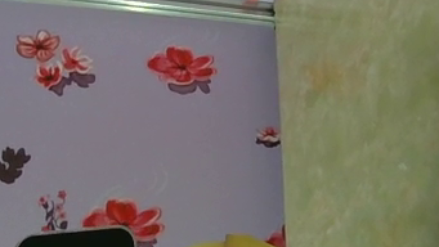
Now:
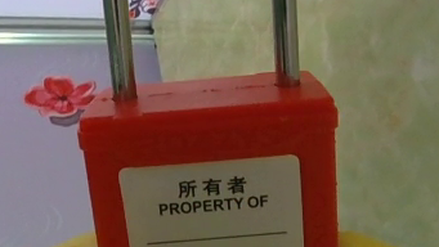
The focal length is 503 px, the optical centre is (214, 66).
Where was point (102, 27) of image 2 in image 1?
[226, 5]
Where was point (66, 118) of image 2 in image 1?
[183, 87]
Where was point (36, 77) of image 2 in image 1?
[160, 45]
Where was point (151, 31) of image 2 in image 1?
[272, 13]
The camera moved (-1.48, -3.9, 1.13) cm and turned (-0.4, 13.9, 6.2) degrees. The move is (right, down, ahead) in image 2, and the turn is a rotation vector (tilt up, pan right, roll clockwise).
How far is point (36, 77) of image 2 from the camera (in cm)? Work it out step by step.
Match in image 1: (160, 45)
Lens distortion: small
Corrected for the turn = (160, 45) rotated by (0.4, -13.9, -6.2) degrees = (29, 53)
Shift in y = 53 - 77 = -24 px
Pixels from centre = 53 - 66 = -13 px
Depth = (focal length · move down - pixels from centre · move ahead) / shift = (503 · (-3.9) - (-13) · 1.13) / (-24) = (-1961.7 - (-14.69)) / (-24) = -1947.01 / (-24) = 81.1 cm
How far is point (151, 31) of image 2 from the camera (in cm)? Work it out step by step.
Match in image 1: (272, 13)
Lens distortion: small
Corrected for the turn = (272, 13) rotated by (0.4, -13.9, -6.2) degrees = (143, 10)
Shift in y = 10 - 31 = -21 px
Pixels from centre = 10 - 66 = -56 px
Depth = (focal length · move down - pixels from centre · move ahead) / shift = (503 · (-3.9) - (-56) · 1.13) / (-21) = (-1961.7 - (-63.28)) / (-21) = -1898.42 / (-21) = 90.4 cm
